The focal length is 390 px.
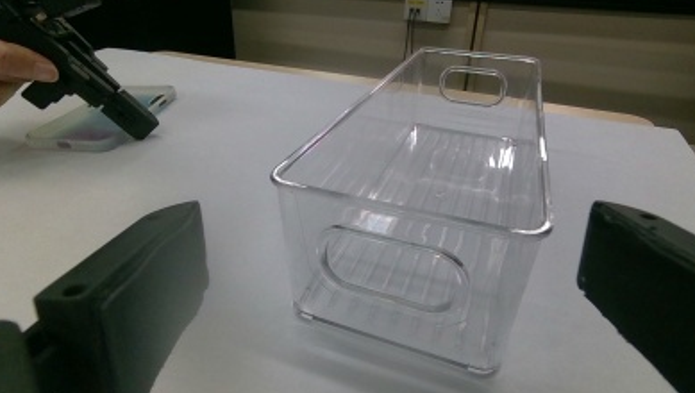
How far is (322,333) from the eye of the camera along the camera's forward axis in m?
0.18

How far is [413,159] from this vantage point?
312 millimetres

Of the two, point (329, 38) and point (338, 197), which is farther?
point (329, 38)

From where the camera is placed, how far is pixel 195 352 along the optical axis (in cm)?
16.8

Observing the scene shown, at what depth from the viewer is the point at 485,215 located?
24.9 centimetres

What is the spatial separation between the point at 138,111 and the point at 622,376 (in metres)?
0.37

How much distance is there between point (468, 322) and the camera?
146mm

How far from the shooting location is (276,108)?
41.4 centimetres

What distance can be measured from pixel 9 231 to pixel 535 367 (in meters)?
0.30

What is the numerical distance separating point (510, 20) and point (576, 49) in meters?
0.25

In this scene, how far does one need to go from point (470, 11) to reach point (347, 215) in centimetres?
145.1

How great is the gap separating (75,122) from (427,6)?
1.29 m

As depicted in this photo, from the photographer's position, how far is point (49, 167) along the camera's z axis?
30.6cm

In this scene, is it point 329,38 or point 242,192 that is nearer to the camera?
point 242,192

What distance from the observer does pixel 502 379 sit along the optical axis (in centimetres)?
15.7

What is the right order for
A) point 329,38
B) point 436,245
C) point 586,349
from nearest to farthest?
point 436,245, point 586,349, point 329,38

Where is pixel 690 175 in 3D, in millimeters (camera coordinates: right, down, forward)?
(270, -16, 297)

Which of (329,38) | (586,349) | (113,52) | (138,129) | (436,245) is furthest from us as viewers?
(329,38)

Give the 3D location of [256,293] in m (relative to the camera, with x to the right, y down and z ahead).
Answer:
(-0.045, 0.049, 0.196)

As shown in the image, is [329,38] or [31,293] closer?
[31,293]

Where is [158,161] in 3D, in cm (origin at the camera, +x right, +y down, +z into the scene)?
(-15.1, -2.8, 31.3)

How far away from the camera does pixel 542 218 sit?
12.6cm

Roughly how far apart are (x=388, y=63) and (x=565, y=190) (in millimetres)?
1358
